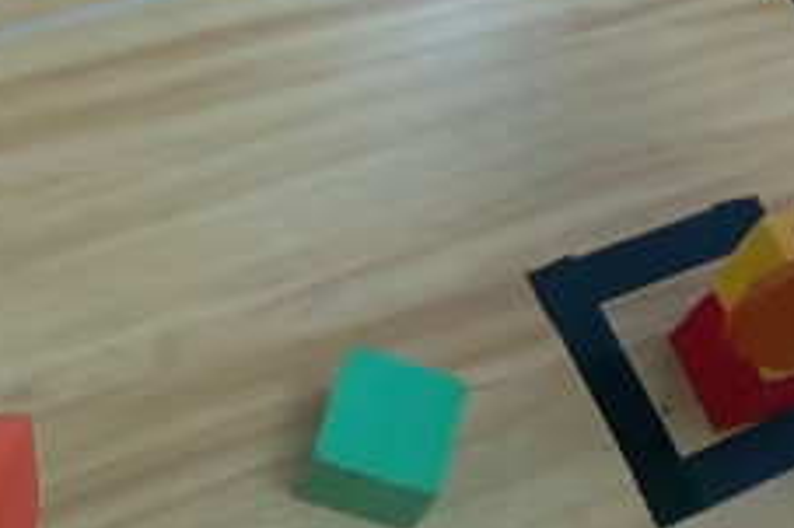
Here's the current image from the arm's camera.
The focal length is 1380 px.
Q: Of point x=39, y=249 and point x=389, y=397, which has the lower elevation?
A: point x=39, y=249
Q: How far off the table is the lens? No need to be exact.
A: 43 centimetres
